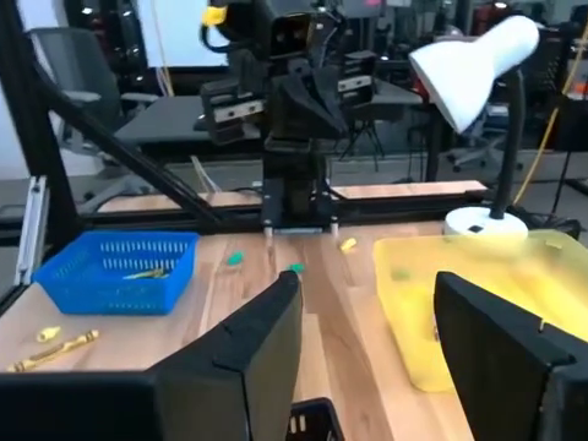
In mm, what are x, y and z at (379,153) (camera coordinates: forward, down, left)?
(3615, -616, -793)

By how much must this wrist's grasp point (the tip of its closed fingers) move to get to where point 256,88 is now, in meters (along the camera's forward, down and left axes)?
(0.277, -0.144, 0.057)

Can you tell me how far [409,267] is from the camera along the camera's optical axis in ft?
1.64

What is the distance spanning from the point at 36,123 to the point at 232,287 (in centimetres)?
34.5

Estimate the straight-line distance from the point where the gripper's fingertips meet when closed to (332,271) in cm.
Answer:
44.1

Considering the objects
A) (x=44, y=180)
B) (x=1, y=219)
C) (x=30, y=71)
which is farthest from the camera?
(x=1, y=219)

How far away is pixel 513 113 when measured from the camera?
543 mm

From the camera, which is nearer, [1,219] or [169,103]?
[1,219]

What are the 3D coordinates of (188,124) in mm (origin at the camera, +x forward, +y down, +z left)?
(1095, -256, 278)

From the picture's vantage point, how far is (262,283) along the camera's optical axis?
1.731ft

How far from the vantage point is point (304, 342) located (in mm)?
423

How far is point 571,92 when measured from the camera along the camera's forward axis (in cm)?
217.4

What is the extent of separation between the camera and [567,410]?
5.1 centimetres

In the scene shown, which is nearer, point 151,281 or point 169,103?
point 151,281

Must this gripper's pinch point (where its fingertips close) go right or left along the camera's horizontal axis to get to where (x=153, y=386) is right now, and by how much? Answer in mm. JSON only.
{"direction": "left", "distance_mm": 35}

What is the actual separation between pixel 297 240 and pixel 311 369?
0.872 ft

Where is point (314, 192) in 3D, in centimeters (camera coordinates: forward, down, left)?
(65.6, -4.5, -3.5)

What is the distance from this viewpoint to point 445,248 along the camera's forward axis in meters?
0.49

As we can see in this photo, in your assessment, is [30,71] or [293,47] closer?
[293,47]

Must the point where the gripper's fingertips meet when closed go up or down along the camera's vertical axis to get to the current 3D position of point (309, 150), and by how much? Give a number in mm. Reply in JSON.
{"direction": "up", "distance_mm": 122}

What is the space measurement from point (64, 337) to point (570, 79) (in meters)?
2.54

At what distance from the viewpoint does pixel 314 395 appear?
1.186 feet

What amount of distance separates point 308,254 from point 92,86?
2541 millimetres

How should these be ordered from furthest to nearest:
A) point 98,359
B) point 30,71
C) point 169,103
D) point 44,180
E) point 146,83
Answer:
point 146,83, point 169,103, point 44,180, point 30,71, point 98,359

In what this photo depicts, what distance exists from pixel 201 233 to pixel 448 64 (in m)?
0.44

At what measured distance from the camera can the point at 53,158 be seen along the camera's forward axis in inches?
23.49

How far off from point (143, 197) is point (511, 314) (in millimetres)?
806
